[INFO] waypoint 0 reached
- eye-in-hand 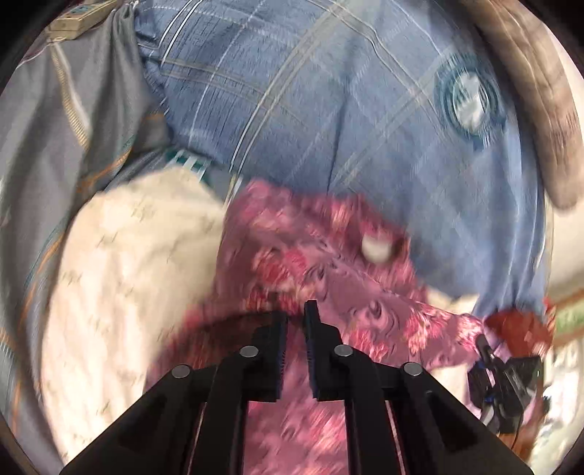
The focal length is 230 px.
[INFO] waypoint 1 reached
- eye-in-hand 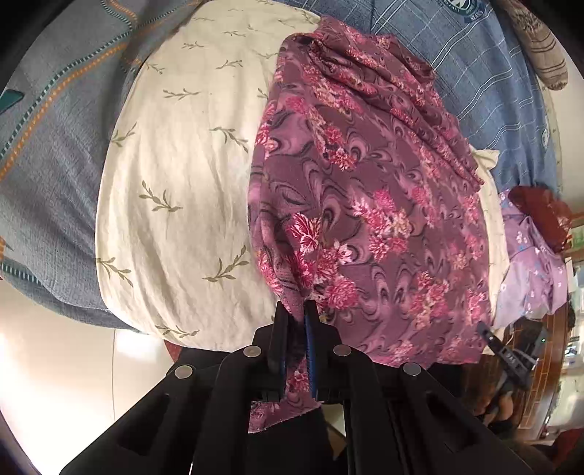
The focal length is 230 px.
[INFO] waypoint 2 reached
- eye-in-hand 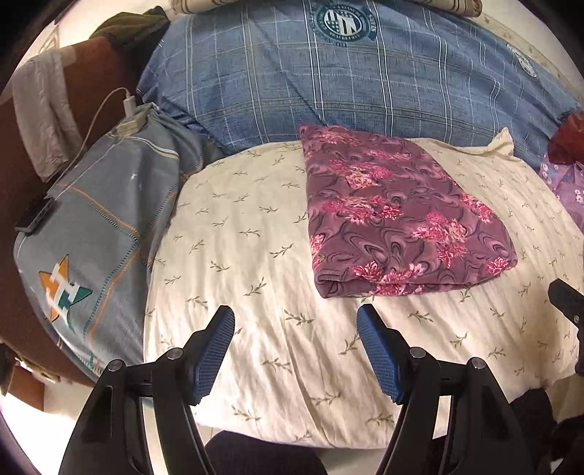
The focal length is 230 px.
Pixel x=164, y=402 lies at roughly 5 cm from the camera.
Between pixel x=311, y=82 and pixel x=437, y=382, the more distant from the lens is pixel x=311, y=82.
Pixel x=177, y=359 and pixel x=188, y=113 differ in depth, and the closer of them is pixel x=177, y=359.
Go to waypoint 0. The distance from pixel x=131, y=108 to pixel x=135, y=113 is 1 cm.
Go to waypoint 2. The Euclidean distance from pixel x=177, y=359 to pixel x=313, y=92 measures 46 cm.
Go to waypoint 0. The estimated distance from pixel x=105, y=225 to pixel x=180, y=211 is 8 cm.
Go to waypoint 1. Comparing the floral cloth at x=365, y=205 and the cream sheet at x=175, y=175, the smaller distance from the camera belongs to the cream sheet.
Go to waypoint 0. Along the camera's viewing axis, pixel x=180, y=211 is 22 cm out.
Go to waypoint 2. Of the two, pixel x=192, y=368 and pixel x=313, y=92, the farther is pixel x=313, y=92.
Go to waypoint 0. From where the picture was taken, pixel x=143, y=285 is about 17 cm away.
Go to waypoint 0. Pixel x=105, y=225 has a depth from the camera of 16 cm.
